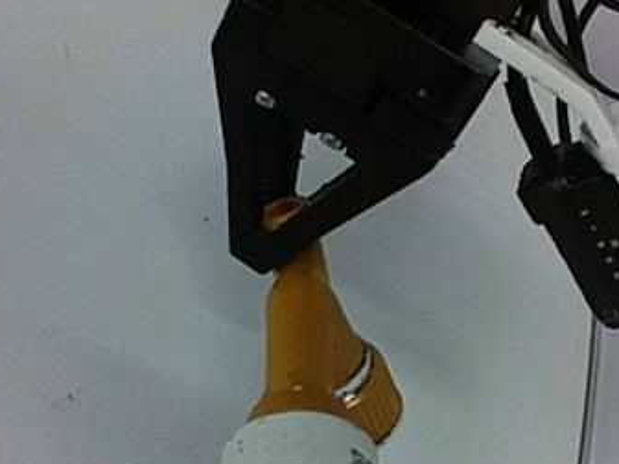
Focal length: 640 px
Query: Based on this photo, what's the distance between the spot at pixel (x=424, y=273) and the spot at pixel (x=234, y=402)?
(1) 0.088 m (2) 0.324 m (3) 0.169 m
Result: (3)
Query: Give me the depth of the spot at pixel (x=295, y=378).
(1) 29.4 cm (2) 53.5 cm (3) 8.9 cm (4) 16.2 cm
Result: (4)
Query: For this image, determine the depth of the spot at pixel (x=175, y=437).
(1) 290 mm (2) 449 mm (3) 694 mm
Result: (1)
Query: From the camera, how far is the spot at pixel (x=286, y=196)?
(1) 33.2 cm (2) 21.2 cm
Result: (2)
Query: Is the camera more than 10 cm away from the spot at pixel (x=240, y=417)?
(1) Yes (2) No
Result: (1)
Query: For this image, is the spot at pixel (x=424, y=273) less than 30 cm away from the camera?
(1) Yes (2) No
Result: (2)
